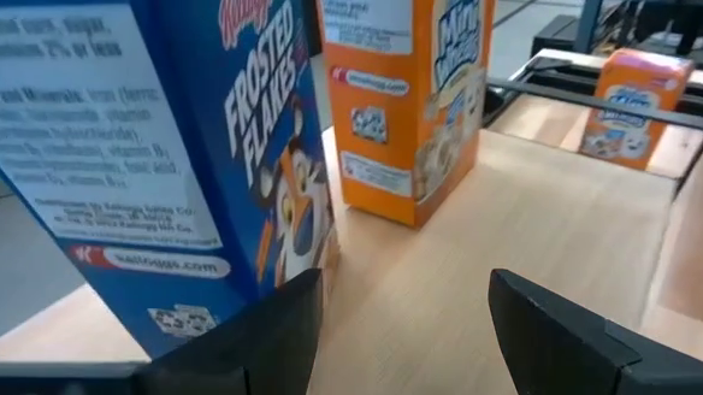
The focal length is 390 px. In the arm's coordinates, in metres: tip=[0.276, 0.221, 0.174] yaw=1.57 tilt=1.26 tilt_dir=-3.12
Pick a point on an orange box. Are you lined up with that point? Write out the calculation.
Orange box: at (403, 46)
Spot straight below the gripper: (414, 361)
Error right in the picture ≈ 0.003 m
Error up in the picture ≈ 0.060 m
Picture right, in the arm's axes = (cos(yaw), sin(yaw)) = (cos(1.57), sin(1.57)) = (0.001, 1.000)
Picture up, in the arm's axes = (-sin(yaw), cos(yaw)) = (-1.000, 0.001)
Move = error right × picture right + error up × picture up = 0.003 × (0.001, 1.000) + 0.060 × (-1.000, 0.001) = (-0.060, 0.003) m
New position = tip + move = (0.276, 0.221) + (-0.060, 0.003) = (0.216, 0.224) m
Distance to move = √((-0.060)² + 0.003²) = 0.060 m
Lined up (within 0.02 m)? 0.060 ≥ 0.02, so no
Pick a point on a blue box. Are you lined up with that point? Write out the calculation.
Blue box: at (154, 143)
Spot straight below the gripper: (414, 361)
Error right in the picture ≈ -0.041 m
Error up in the picture ≈ -0.018 m, after correcting for the viewing angle (in raw pixels, the point is above the landing spot)
Picture right, in the arm's axes = (cos(yaw), sin(yaw)) = (cos(1.57), sin(1.57)) = (0.001, 1.000)
Picture up, in the arm's axes = (-sin(yaw), cos(yaw)) = (-1.000, 0.001)
Move = error right × picture right + error up × picture up = -0.041 × (0.001, 1.000) + (-0.018) × (-1.000, 0.001) = (0.018, -0.041) m
New position = tip + move = (0.276, 0.221) + (0.018, -0.041) = (0.294, 0.180) m
Distance to move = √(0.018² + (-0.041)²) = 0.045 m
Lined up (within 0.02 m)? 0.045 ≥ 0.02, so no
